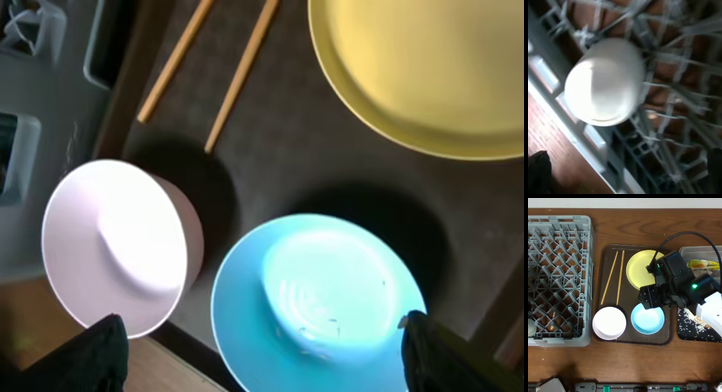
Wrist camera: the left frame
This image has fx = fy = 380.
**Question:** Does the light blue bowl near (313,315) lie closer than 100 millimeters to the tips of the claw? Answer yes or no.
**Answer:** No

